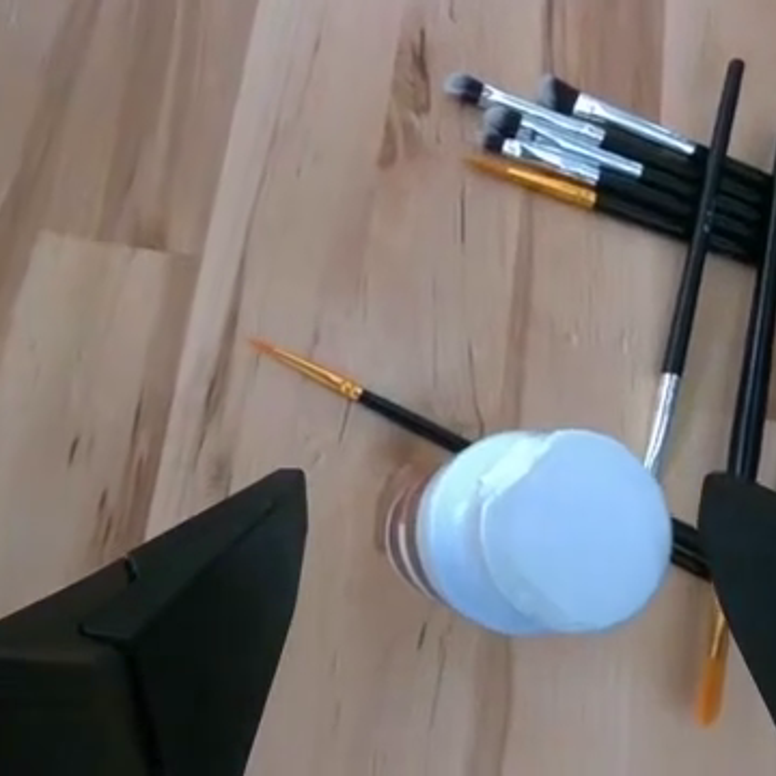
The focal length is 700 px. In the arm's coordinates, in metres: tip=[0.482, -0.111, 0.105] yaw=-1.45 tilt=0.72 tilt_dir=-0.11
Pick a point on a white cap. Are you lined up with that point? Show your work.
White cap: at (548, 529)
Where the gripper would land if lowered straight down: (504, 515)
Offset right in the picture ≈ 0.000 m
Offset up in the picture ≈ -0.005 m
Picture right, in the arm's axes = (cos(yaw), sin(yaw)) = (cos(-1.45), sin(-1.45)) = (0.121, -0.993)
Picture up, in the arm's axes = (-sin(yaw), cos(yaw)) = (0.993, 0.121)
Move = offset right × picture right + offset up × picture up = 0.000 × (0.121, -0.993) + (-0.005) × (0.993, 0.121) = (-0.005, -0.001) m
New position = tip + move = (0.482, -0.111) + (-0.005, -0.001) = (0.477, -0.112) m
Length of the move = √((-0.005)² + (-0.001)²) = 0.005 m
Lined up (within 0.02 m)? 0.005 < 0.02, so yes
